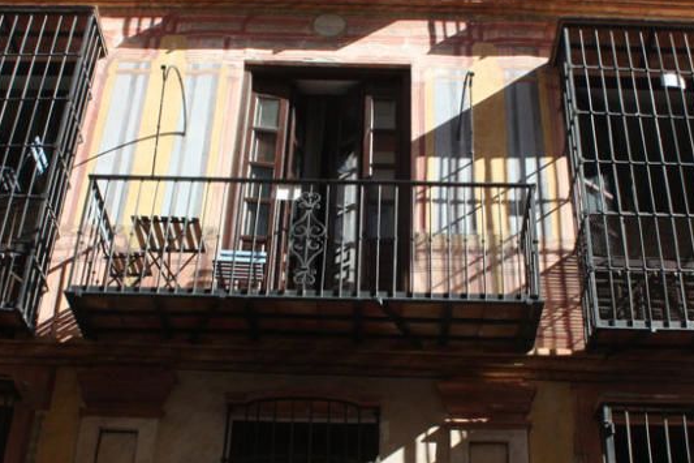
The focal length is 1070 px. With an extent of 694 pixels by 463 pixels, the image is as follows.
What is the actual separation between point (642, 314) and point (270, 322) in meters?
2.96

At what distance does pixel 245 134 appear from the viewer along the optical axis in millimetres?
9894

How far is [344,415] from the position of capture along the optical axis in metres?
8.20

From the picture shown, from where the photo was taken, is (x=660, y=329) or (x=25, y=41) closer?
(x=660, y=329)

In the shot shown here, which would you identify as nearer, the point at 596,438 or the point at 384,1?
the point at 596,438

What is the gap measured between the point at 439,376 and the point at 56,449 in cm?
292

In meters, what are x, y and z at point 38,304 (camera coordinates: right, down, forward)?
(-2.45, 0.58, 8.59)

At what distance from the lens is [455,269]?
349 inches

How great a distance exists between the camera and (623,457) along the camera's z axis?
8.04 m

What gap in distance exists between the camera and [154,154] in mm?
9675

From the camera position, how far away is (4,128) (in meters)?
10.3

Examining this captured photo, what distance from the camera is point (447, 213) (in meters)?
9.14

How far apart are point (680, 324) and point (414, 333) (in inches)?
78.9

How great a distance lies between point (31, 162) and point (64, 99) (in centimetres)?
63

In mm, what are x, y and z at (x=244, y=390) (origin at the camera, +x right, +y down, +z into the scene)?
(-789, 1220, 8298)

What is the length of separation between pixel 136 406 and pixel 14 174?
2422mm

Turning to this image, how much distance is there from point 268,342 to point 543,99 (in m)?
3.55

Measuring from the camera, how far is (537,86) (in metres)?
10.1

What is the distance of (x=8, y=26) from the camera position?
10.3m

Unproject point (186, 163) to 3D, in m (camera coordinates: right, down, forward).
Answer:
(-1.43, -0.61, 9.63)

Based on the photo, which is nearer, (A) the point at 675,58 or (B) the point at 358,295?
(B) the point at 358,295
